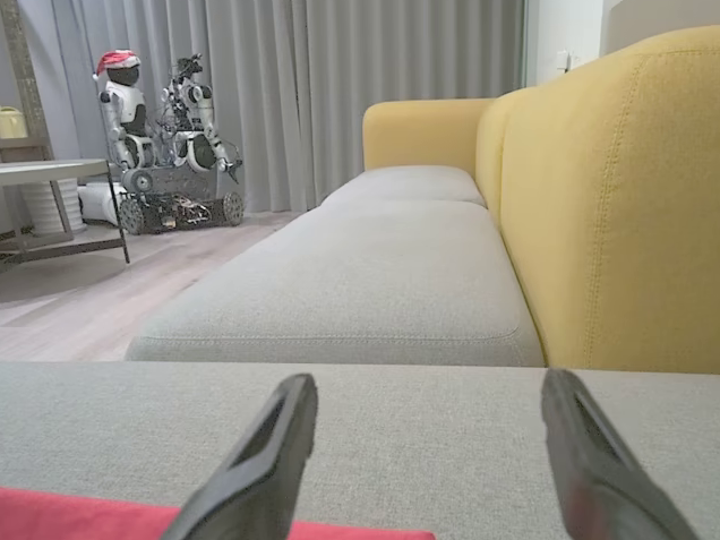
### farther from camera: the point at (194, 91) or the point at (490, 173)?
The point at (194, 91)

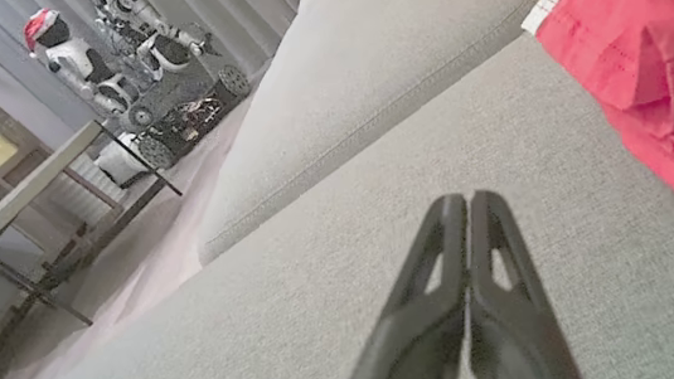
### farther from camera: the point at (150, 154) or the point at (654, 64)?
The point at (150, 154)

